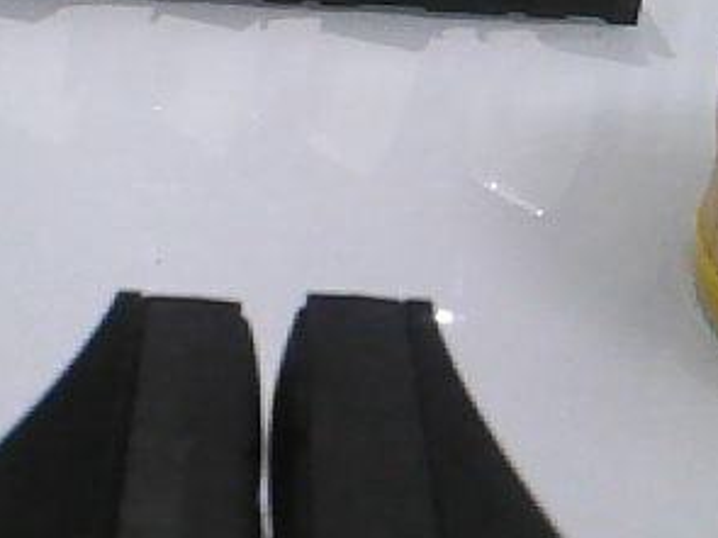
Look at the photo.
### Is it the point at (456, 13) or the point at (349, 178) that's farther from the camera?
The more distant is the point at (456, 13).

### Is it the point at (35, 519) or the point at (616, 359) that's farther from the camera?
The more distant is the point at (616, 359).

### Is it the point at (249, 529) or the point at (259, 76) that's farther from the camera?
The more distant is the point at (259, 76).

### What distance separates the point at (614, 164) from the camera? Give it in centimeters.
Maybe 54.5 centimetres.

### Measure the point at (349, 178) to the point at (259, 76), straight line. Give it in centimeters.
Around 11.1 centimetres.

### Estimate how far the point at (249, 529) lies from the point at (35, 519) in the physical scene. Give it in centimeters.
I'd say 1.5 centimetres.

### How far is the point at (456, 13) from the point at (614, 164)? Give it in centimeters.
18.6 centimetres

